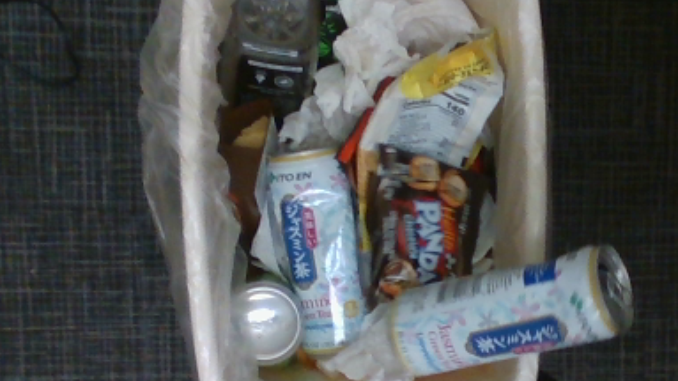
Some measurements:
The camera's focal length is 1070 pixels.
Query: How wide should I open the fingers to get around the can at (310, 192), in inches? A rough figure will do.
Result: 2 in
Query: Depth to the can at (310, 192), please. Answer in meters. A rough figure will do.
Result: 0.74 m
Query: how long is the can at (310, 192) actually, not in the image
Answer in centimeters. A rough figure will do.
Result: 14 cm
